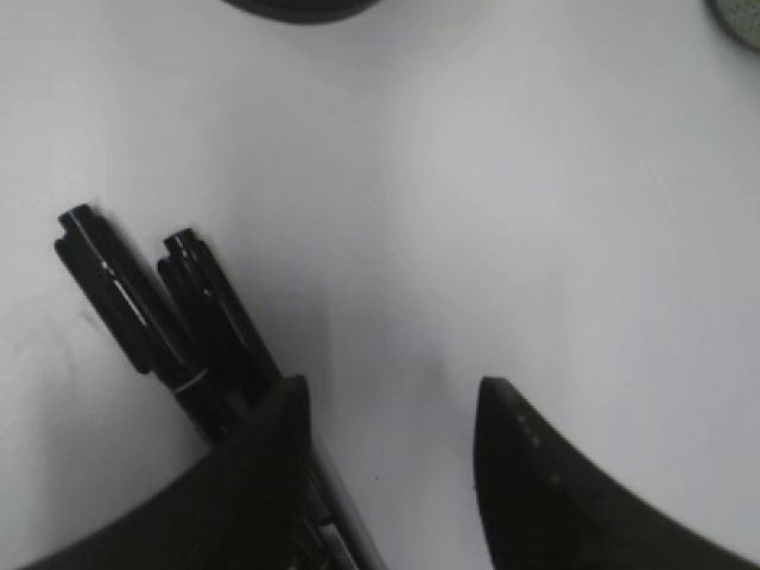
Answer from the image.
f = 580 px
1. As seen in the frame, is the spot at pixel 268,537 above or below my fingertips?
below
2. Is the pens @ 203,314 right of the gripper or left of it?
left
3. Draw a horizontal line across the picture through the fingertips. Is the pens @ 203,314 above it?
yes
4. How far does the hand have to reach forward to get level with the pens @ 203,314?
around 36 millimeters
